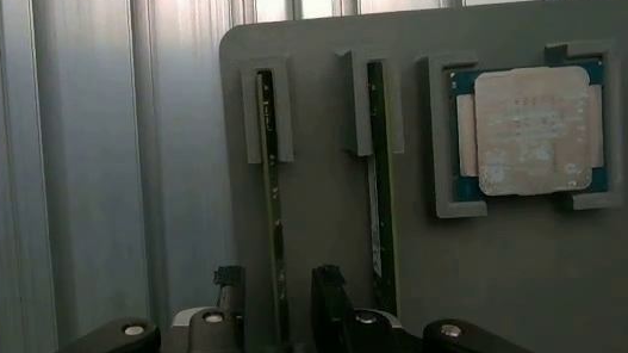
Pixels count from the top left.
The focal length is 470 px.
Shifting the ram at x=272, y=185 which way, left or right in the camera view, would widen the horizontal gap between it and the square silver processor at x=529, y=131?
A: left B: right
A
Which way should the grey holder at x=535, y=317 slide to get farther from the centre of the photo, left or right?
A: right B: left
A
Turn the photo upside down with a half-turn. Is the square silver processor at x=529, y=131 then to the left or right of the ram at x=272, y=185?
A: left B: right
A
Would pulling the grey holder at x=535, y=317 to the right bring it closer to the centre of the photo?
A: no B: yes
A
